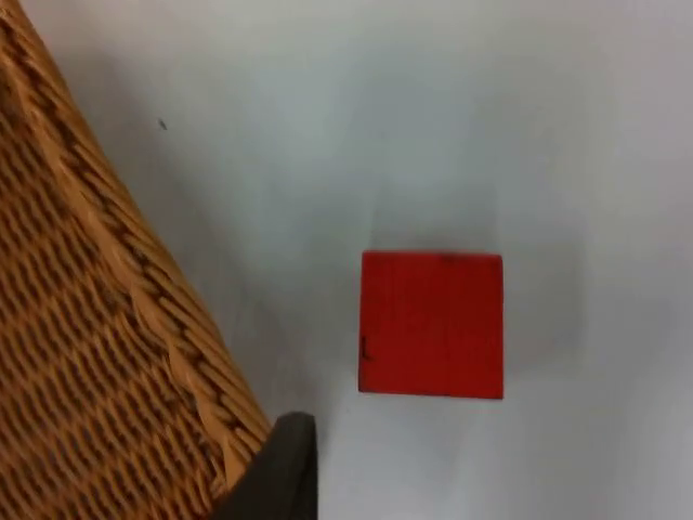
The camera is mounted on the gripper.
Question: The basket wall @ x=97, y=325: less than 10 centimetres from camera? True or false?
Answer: false

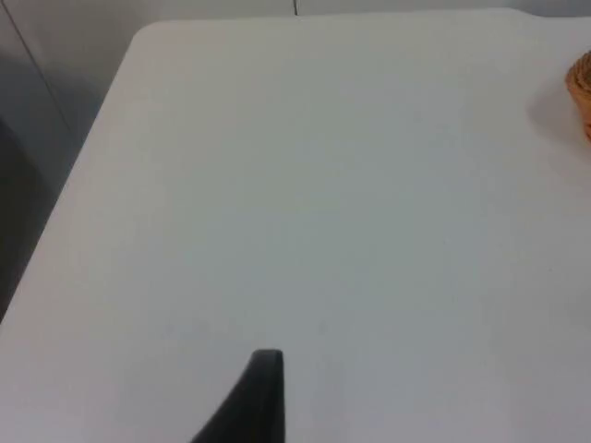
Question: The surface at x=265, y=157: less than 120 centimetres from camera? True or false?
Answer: true

